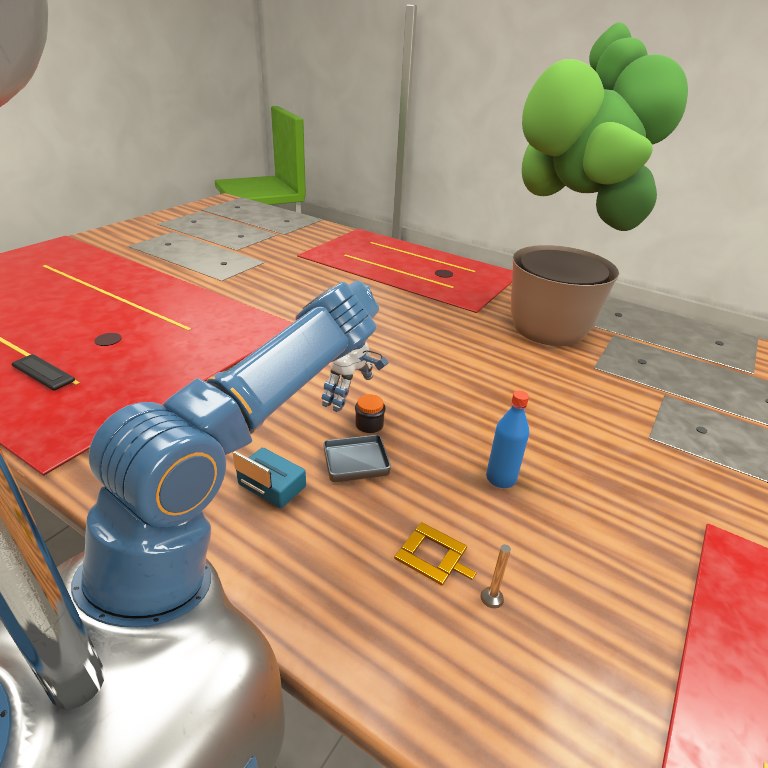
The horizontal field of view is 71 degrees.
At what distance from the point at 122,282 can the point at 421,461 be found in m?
1.280

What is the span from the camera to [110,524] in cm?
59.6

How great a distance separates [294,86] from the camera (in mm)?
4410

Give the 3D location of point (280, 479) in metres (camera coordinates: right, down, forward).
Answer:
(-0.202, 0.187, 1.050)

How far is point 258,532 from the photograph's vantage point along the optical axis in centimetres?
100.4

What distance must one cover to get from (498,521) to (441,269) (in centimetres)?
123.8

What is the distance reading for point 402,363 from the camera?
1.514m

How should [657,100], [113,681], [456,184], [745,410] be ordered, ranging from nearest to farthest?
1. [113,681]
2. [657,100]
3. [745,410]
4. [456,184]

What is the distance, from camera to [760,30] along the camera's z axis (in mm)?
2765

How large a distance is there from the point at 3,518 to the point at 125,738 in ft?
0.907

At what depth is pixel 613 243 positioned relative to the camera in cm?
362.4

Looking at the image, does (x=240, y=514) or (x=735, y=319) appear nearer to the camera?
(x=240, y=514)

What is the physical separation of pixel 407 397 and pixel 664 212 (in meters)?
2.848

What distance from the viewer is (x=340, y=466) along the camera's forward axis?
1155 millimetres

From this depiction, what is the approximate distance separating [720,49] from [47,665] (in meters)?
3.793

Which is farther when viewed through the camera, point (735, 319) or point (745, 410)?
point (735, 319)

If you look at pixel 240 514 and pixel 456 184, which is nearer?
pixel 240 514

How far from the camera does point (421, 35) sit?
12.086 feet

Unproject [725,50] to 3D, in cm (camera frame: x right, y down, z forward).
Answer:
(182.6, -178.3, 287.3)

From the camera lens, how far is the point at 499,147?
3743mm

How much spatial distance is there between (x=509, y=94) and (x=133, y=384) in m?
3.260

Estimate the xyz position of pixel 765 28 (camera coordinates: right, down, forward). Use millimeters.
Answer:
(1953, -1820, 2751)

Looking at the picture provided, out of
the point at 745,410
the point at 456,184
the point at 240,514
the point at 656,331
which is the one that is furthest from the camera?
the point at 456,184
